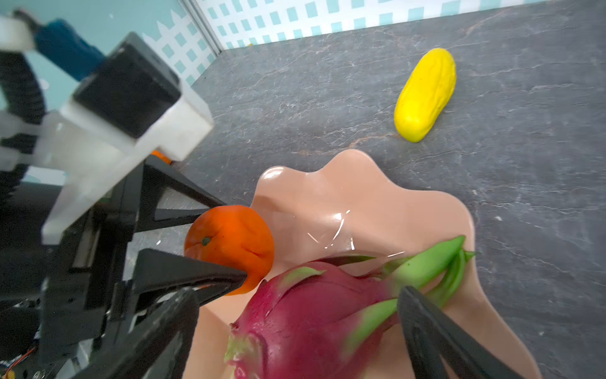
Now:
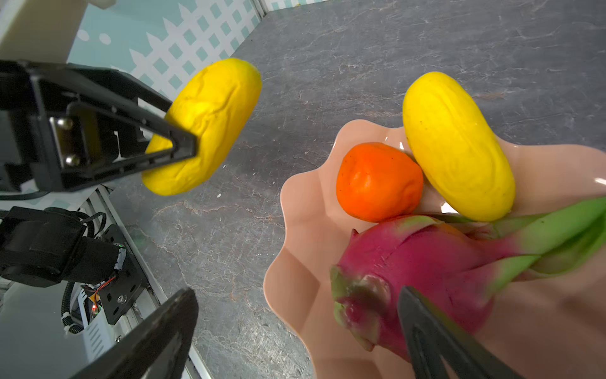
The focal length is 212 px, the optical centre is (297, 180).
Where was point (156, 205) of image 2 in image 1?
hidden
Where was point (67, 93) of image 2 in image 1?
moved
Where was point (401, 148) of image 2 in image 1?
[318, 190]
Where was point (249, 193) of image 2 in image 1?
hidden
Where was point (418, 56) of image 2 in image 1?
[345, 96]
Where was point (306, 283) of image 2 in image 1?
[223, 342]
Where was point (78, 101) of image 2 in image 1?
moved
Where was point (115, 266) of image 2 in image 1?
[37, 336]
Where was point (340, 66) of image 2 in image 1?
[281, 105]
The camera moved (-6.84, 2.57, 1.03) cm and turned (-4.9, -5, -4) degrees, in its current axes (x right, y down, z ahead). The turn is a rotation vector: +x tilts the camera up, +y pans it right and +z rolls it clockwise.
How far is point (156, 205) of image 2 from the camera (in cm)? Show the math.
In image 1: hidden, so can't triangulate
Depth ≈ 43.1 cm
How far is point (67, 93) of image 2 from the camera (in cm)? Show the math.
In image 1: it moved, so can't triangulate
Depth ≈ 11.8 cm
